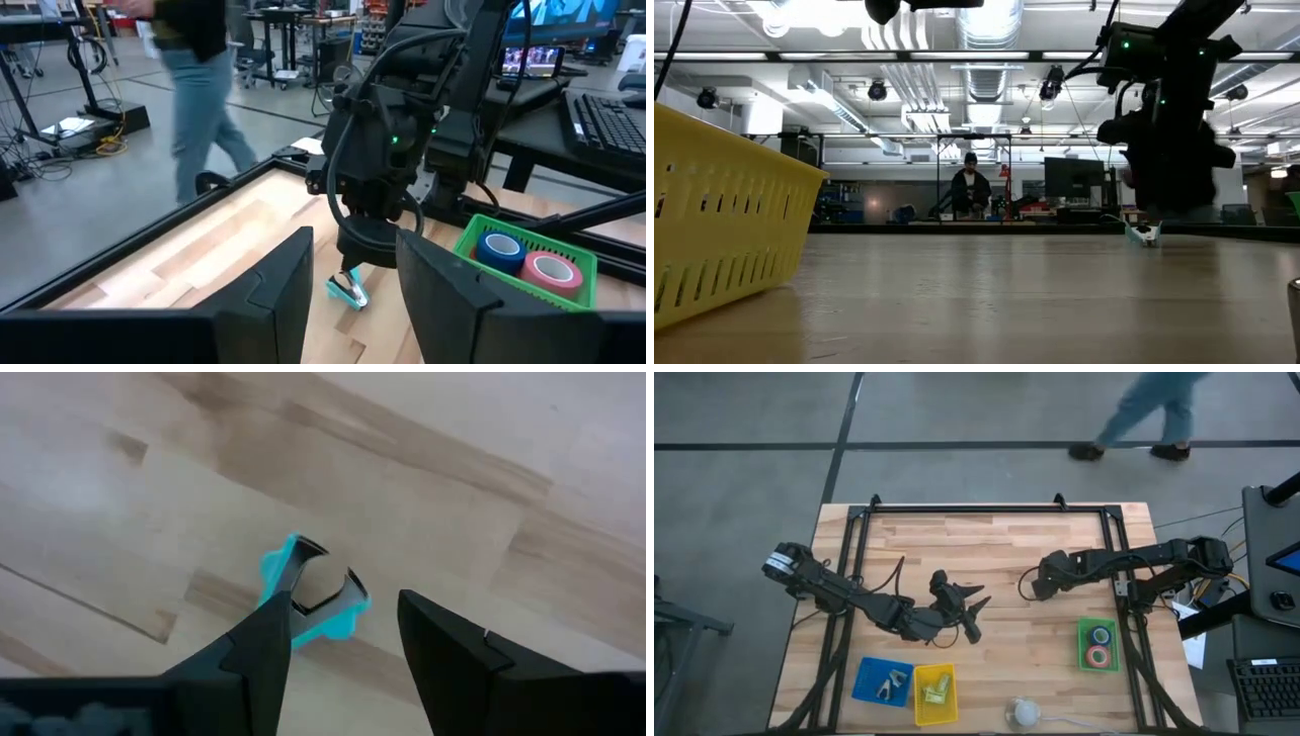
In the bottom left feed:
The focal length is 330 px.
Q1. How far to the side of the end effector does the teal stapler remover located at (330, 611) lie (m)? Answer in a sentence.
A1. The left/right displacement of the teal stapler remover located at (330, 611) relative to the tool tip is 0.007 m to the left.

Q2. If the end effector travels 0.04 m straight along where it's pointed, does it stop short of the teal stapler remover located at (330, 611)?
A2. Nope

Q3. Does the robot need to move its hand up or down, as its camera sees things, to point at the teal stapler remover located at (330, 611)? Answer in a sentence.
A3. In the wrist camera image, pointing straight at the teal stapler remover located at (330, 611) requires the gripper to move down.

